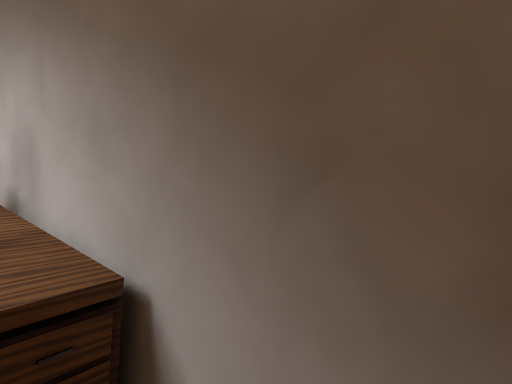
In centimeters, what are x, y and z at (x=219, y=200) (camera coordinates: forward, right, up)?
(134.2, -13.3, -3.1)

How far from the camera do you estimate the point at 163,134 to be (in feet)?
4.97

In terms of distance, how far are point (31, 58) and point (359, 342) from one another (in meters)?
2.39

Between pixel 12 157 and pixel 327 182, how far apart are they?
2361 mm

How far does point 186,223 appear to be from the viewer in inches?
57.47

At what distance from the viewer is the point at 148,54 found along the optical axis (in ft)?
5.07

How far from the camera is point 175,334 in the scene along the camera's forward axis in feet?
5.06

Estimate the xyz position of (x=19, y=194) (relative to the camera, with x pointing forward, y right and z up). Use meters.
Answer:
(2.465, -1.588, -0.017)

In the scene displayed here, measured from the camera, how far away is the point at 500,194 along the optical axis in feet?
2.68

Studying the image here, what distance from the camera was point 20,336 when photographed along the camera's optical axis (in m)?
1.28

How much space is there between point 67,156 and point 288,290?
1514 millimetres

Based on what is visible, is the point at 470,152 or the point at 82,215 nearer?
the point at 470,152

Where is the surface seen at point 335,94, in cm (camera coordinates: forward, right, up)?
(104.3, 22.6, 27.7)

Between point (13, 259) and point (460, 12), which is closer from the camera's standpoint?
point (460, 12)

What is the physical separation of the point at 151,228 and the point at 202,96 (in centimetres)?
62.1

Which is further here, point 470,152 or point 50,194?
point 50,194

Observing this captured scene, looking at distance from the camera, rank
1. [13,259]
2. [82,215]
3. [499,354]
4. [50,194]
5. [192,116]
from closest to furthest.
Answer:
[499,354] → [192,116] → [13,259] → [82,215] → [50,194]

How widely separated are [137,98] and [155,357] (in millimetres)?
1150

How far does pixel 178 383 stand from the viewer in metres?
1.55

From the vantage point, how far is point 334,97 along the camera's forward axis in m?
1.04

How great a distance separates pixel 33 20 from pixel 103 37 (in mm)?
801

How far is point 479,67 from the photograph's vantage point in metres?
0.83

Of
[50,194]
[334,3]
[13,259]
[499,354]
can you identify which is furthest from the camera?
[50,194]
